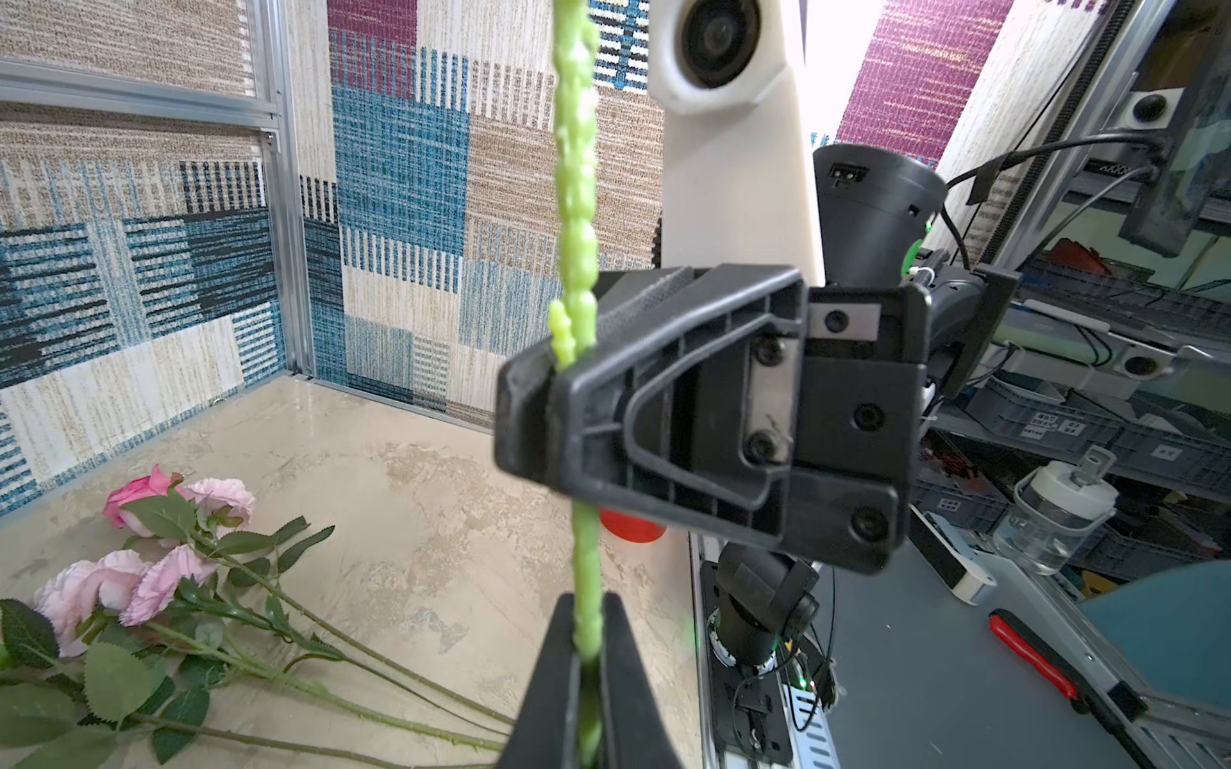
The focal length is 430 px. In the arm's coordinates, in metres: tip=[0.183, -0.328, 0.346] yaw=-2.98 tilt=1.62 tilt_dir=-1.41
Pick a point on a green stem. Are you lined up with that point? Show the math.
Green stem: at (241, 663)
Going straight down, the gripper lands at: (596, 616)
Error right in the picture ≈ -0.248 m
Error up in the picture ≈ 0.171 m (measured parallel to the ground, though from here the point appears below the landing spot)
Picture right, in the arm's axes = (cos(yaw), sin(yaw)) = (cos(-2.98), sin(-2.98)) = (-0.987, -0.161)
Picture up, in the arm's axes = (-sin(yaw), cos(yaw)) = (0.161, -0.987)
Move = error right · picture right + error up · picture up = -0.248 · (-0.987, -0.161) + 0.171 · (0.161, -0.987) = (0.272, -0.129) m
Goal = tip + move = (0.183, -0.328) + (0.272, -0.129) = (0.455, -0.457) m
Length of the move = √(0.272² + (-0.129)²) = 0.301 m
Lined up (within 0.02 m)? 0.301 ≥ 0.02, so no
